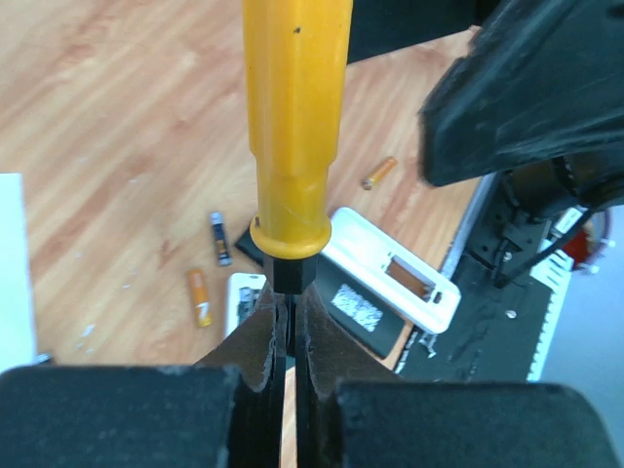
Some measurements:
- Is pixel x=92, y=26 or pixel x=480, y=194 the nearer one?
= pixel x=92, y=26
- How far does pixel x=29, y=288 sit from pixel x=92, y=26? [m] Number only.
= 0.222
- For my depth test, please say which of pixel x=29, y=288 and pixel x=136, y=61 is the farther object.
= pixel x=136, y=61
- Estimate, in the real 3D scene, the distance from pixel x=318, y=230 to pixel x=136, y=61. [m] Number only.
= 0.330
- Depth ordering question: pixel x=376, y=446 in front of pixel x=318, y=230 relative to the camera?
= yes
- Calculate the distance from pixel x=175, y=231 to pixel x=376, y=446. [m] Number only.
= 0.311
